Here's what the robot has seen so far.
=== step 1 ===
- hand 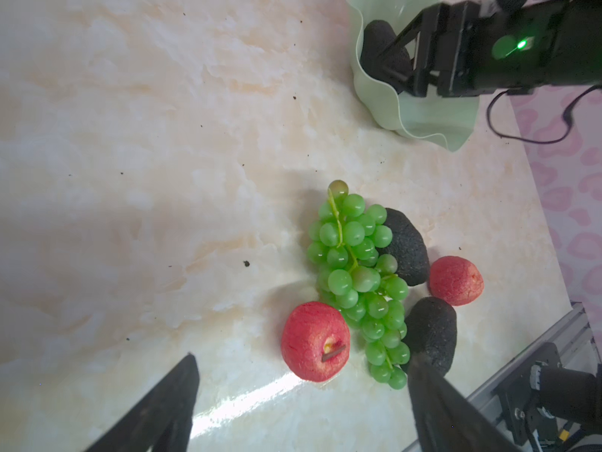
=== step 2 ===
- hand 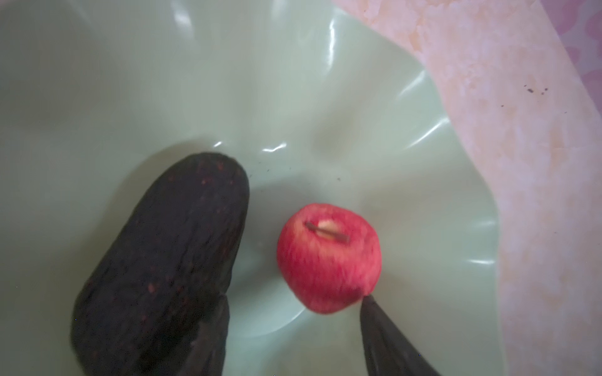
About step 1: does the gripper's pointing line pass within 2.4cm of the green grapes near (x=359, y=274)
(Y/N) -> N
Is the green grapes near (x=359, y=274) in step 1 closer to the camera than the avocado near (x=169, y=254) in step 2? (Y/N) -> N
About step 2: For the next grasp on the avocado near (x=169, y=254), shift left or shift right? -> left
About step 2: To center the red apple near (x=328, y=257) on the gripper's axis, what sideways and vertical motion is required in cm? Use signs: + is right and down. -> [1.6, -2.0]
